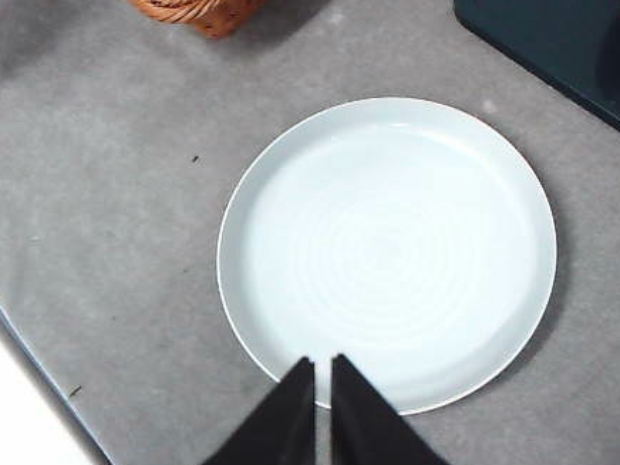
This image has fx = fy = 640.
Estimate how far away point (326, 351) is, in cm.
34.9
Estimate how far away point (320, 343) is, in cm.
35.1
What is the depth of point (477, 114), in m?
0.390
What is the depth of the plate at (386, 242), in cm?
34.9
